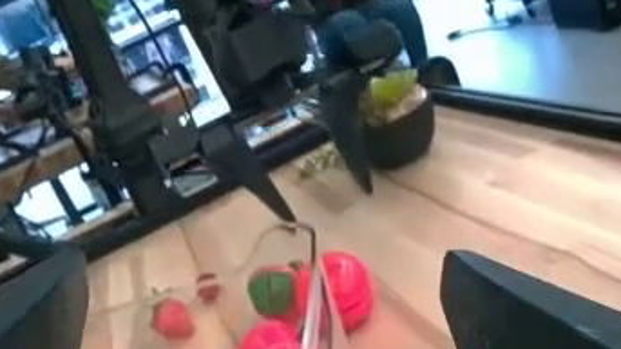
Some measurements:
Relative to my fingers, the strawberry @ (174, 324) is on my left.
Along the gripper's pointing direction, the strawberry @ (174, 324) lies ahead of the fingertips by 32 centimeters.
